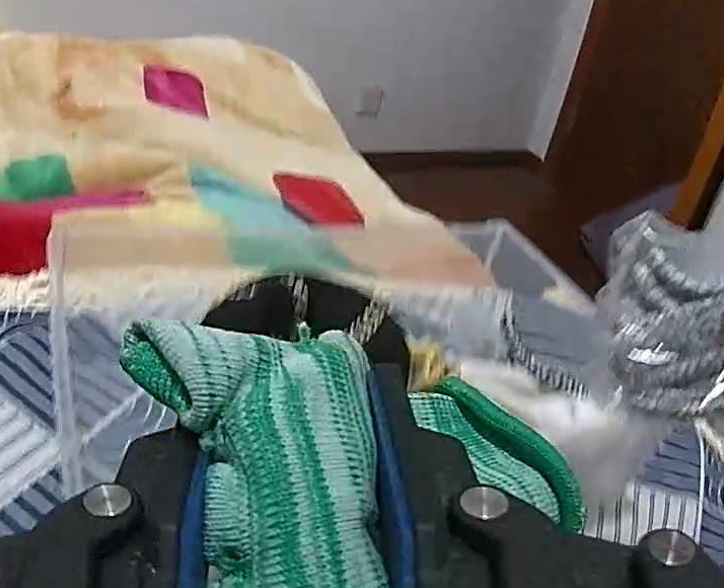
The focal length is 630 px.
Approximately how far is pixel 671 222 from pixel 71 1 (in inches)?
59.87

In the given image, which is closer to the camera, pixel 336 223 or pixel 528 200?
pixel 336 223

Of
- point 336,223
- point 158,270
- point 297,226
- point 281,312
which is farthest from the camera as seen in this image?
point 336,223

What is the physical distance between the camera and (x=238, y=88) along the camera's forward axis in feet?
2.632

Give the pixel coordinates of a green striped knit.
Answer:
(289, 546)

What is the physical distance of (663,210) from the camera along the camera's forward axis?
1.706 m

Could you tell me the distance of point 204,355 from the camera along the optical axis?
93 millimetres

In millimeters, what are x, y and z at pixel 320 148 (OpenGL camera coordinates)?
(-53, 191, -806)

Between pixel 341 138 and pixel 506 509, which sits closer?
pixel 506 509

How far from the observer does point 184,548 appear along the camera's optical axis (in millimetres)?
75

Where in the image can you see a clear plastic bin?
(71,344)

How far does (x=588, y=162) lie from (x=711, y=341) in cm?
225.7

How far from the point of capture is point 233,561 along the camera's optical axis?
0.078 metres

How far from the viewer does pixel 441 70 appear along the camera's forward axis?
6.587 ft

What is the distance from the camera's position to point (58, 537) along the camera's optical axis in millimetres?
67

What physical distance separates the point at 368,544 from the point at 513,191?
233.4 centimetres

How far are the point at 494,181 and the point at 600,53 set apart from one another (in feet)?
2.132

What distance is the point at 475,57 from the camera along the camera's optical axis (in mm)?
2050

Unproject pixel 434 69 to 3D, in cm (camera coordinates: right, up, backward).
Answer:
(25.3, 74.4, -198.4)
